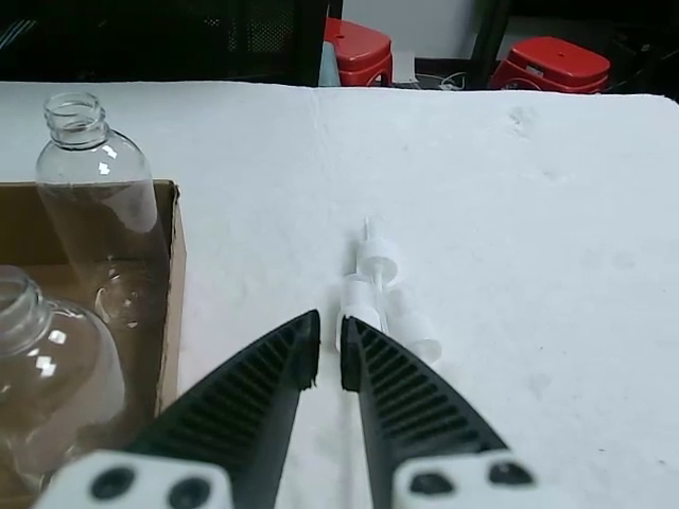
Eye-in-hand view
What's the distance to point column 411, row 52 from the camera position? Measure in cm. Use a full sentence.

The distance from the camera to point column 411, row 52 is 222.4 cm.

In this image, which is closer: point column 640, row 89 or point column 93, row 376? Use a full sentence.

Between point column 640, row 89 and point column 93, row 376, the lens is nearest to point column 93, row 376.

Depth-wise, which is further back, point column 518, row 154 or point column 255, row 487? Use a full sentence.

Looking at point column 518, row 154 and point column 255, row 487, the one further back is point column 518, row 154.

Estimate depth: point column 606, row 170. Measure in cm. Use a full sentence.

The camera depth at point column 606, row 170 is 41.3 cm.

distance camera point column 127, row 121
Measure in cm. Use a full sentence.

The picture puts point column 127, row 121 at a depth of 38.4 cm.

